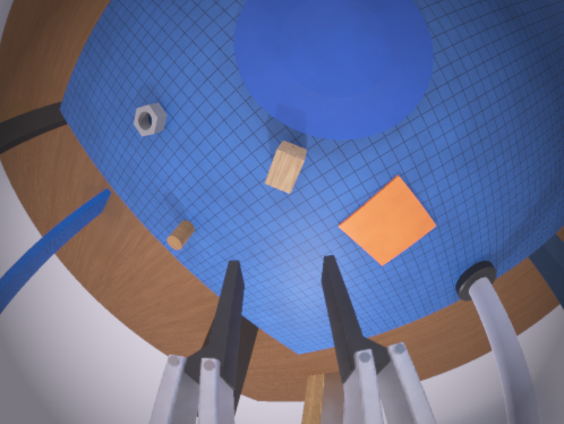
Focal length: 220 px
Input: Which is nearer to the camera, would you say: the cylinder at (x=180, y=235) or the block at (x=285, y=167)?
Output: the block
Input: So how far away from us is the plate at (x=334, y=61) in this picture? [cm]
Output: approximately 18.5 centimeters
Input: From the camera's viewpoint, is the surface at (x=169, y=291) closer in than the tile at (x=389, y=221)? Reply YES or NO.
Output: NO
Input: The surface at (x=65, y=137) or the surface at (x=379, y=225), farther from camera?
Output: the surface at (x=65, y=137)
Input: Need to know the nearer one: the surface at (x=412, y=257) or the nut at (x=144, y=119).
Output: the nut at (x=144, y=119)
